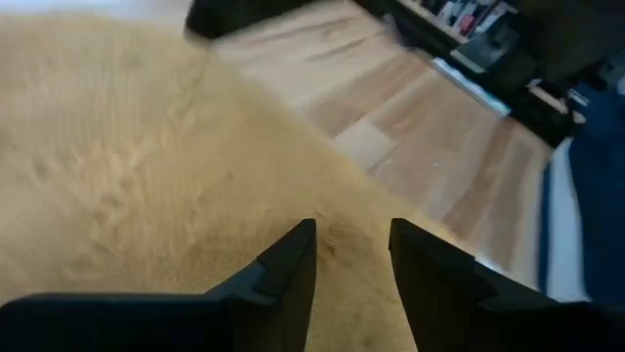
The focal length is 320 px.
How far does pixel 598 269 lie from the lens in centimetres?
21.1

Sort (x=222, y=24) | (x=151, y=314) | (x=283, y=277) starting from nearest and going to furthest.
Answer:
(x=151, y=314) < (x=283, y=277) < (x=222, y=24)

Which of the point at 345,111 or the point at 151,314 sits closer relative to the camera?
the point at 151,314

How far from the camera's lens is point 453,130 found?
35.1 cm

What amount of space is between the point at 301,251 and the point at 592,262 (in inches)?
9.58

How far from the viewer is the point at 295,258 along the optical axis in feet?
0.241

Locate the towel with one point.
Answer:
(147, 176)

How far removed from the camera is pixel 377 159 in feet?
0.885

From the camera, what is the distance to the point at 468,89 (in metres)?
0.424

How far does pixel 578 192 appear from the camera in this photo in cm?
27.8

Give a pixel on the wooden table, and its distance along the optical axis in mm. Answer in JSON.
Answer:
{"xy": [410, 128], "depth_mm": 321}

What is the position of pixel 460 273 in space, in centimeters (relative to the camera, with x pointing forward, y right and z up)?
(6.5, 3.0, -2.0)

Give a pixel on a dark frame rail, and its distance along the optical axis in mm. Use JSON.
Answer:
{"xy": [428, 41], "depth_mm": 451}

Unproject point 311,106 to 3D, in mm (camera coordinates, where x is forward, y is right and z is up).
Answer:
(285, -4, 66)

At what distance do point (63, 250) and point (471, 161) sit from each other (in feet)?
1.091

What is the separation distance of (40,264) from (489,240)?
292 mm

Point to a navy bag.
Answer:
(596, 186)

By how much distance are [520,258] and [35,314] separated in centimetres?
30.4

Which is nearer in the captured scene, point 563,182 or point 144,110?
point 144,110

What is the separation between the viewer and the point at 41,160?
166 millimetres

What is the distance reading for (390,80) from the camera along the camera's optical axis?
1.216ft
